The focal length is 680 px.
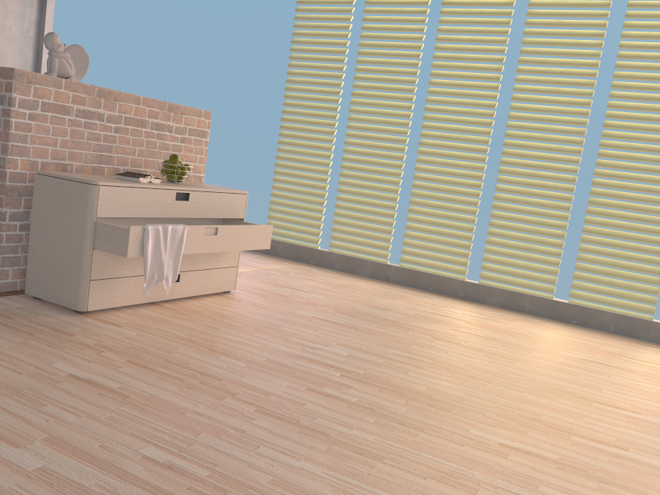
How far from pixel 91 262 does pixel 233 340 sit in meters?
0.73

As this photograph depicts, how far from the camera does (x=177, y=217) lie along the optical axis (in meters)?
3.50

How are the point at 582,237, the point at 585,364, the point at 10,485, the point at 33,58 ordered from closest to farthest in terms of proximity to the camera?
the point at 10,485
the point at 585,364
the point at 582,237
the point at 33,58

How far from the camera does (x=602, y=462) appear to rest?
2238mm

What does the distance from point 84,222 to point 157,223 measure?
0.59 m

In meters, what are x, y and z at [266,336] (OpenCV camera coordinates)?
(-0.30, 0.42, 3.19)

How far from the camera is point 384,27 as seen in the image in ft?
17.5

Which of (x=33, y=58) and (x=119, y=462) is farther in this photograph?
(x=33, y=58)

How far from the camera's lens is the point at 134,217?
325 cm

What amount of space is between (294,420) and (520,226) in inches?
124

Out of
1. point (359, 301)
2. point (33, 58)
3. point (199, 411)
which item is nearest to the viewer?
point (199, 411)

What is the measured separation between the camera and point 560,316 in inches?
186

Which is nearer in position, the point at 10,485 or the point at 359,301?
the point at 10,485

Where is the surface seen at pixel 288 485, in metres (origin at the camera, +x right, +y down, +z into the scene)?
(-0.11, 0.61, 1.75)

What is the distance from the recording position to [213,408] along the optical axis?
219cm

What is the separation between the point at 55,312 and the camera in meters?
3.05

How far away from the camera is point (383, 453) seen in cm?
204

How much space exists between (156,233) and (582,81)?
10.3ft

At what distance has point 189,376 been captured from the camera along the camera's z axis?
2.47m

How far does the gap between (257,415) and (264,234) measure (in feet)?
5.83

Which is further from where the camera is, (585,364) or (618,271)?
(618,271)

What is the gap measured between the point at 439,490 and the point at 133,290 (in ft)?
6.51

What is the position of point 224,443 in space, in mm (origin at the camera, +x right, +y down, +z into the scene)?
(-302, 563, 1936)
